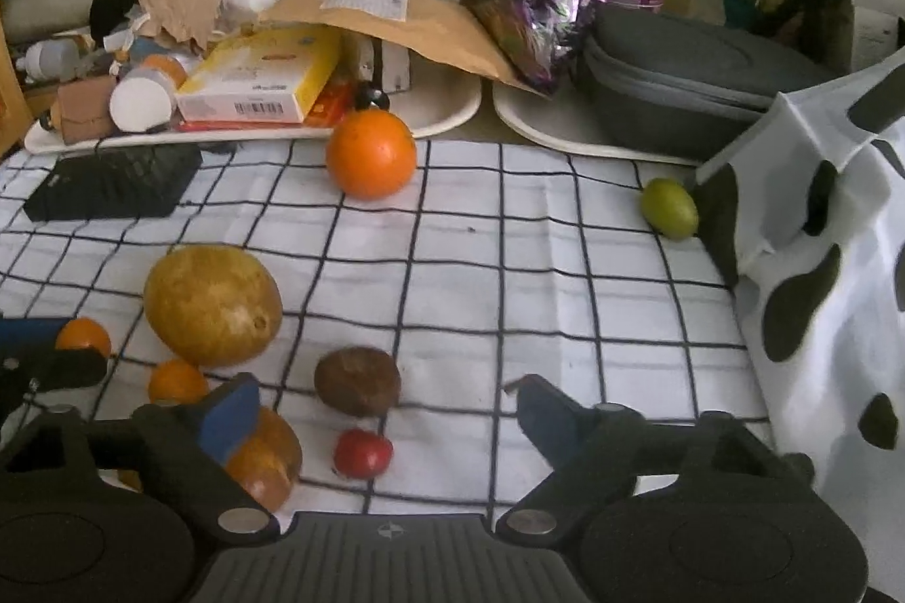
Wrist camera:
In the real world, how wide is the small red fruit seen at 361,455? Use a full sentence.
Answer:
The breadth of the small red fruit seen at 361,455 is about 2.1 cm.
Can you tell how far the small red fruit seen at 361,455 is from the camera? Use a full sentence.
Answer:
From the lens, the small red fruit seen at 361,455 is about 16.8 cm away.
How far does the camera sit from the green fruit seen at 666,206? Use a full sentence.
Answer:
The camera is separated from the green fruit seen at 666,206 by 23.9 cm.
